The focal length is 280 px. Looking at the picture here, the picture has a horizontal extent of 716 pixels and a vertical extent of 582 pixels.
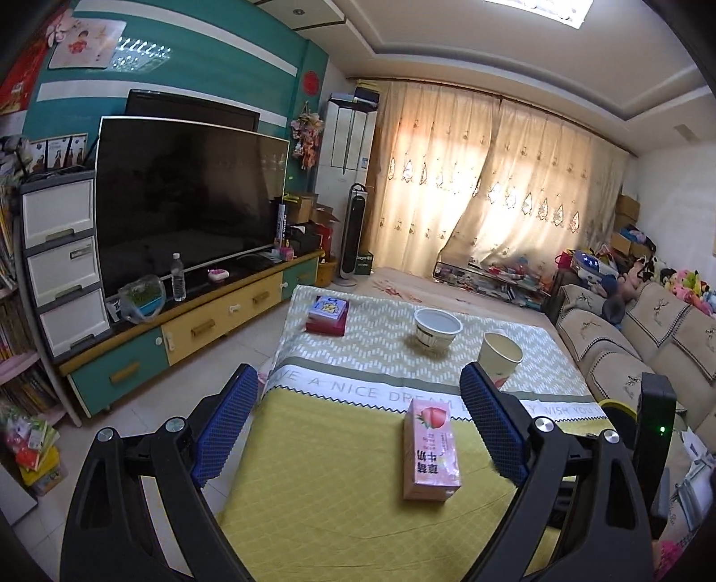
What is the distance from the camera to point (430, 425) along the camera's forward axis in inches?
10.83

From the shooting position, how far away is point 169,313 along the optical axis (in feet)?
3.428

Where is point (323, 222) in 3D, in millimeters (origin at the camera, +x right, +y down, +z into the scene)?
(-288, -650, 2412)

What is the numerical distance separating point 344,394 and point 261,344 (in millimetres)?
1353

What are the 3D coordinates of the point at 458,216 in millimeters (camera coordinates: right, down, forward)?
(1115, -855, 2755)

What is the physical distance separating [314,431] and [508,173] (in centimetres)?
304.6

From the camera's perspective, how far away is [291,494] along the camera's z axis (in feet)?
0.687

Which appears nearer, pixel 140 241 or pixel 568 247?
pixel 140 241

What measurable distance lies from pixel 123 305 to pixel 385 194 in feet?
8.832

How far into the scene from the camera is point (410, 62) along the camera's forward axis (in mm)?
1944

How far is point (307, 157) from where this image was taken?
226.7 cm

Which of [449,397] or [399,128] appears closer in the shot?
[449,397]

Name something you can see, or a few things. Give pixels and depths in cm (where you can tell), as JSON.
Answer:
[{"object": "yellow-rimmed bin", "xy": [620, 408]}, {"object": "upright paper cup", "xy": [499, 358], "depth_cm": 34.9}, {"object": "pink peach-milk carton", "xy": [431, 449], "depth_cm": 24.5}, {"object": "tablecloth", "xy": [322, 484], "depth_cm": 22.7}, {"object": "white paper bowl", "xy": [437, 329]}, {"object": "flat red-and-blue packet", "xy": [328, 315], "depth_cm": 49.1}]

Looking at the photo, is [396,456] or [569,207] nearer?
[396,456]

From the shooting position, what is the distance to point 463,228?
2.785m

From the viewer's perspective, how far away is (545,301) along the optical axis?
7.640 feet

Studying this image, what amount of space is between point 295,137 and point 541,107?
8.547 ft

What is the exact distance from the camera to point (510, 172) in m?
2.374
